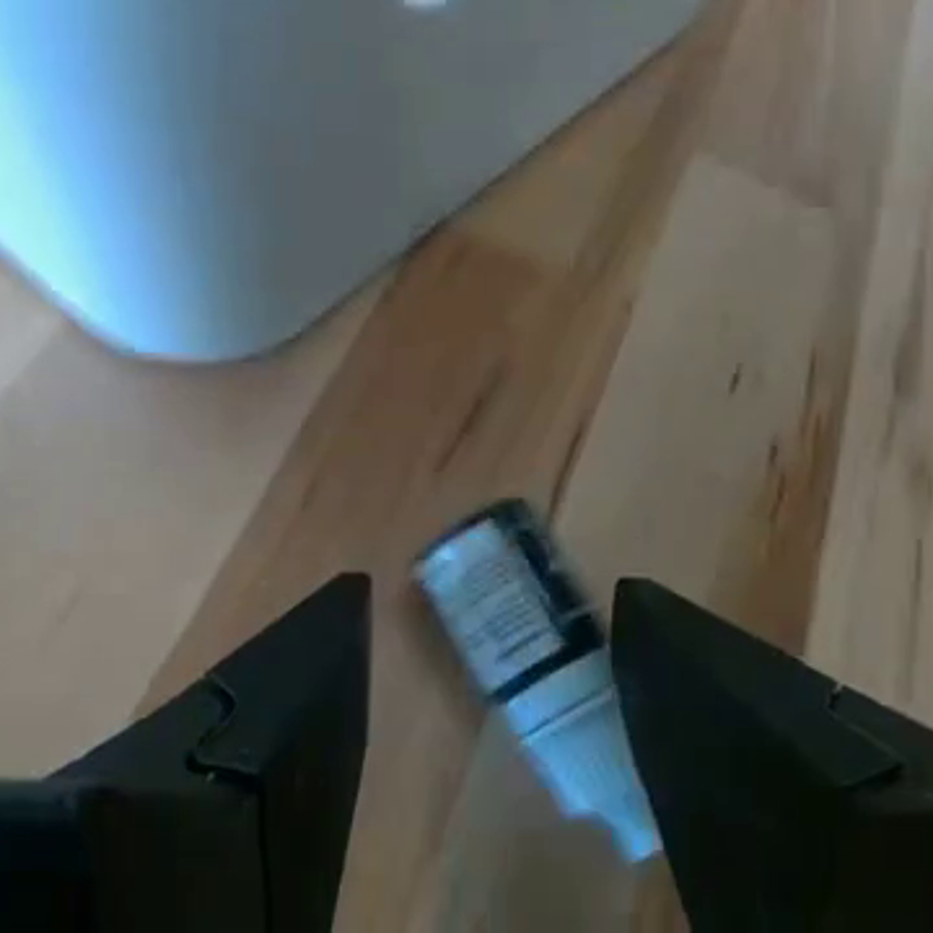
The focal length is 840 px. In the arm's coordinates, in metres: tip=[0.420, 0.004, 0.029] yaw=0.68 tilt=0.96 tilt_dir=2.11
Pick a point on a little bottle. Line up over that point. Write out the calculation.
Little bottle: at (509, 646)
Where the gripper would land: (501, 633)
Offset right in the picture ≈ 0.002 m
Offset up in the picture ≈ -0.001 m
Picture right, in the arm's axes = (cos(yaw), sin(yaw)) = (cos(0.68), sin(0.68)) = (0.778, 0.629)
Picture up, in the arm's axes = (-sin(yaw), cos(yaw)) = (-0.629, 0.778)
Move = offset right * picture right + offset up * picture up = 0.002 * (0.778, 0.629) + (-0.001) * (-0.629, 0.778) = (0.002, 0.000) m
Target = tip + move = (0.420, 0.004) + (0.002, 0.000) = (0.422, 0.004) m
Length of the move = sqrt(0.002^2 + 0.000^2) = 0.002 m
Lined up to begin with (within 0.02 m)? 0.002 < 0.02, so yes
